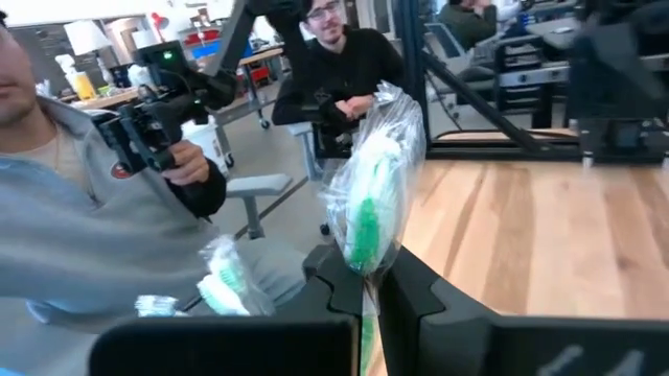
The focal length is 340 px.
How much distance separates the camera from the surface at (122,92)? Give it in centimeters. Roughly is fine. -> I'd say 264 centimeters.
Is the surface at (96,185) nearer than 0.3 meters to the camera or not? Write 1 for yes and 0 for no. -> 0
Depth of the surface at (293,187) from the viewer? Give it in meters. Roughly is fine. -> Estimated at 2.91 meters.
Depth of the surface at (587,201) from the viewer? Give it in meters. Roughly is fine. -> Approximately 0.52 meters.
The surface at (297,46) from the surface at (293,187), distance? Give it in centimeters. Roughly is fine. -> It comes to 217 centimeters.
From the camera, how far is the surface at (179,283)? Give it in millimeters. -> Roughly 747 millimeters from the viewpoint.
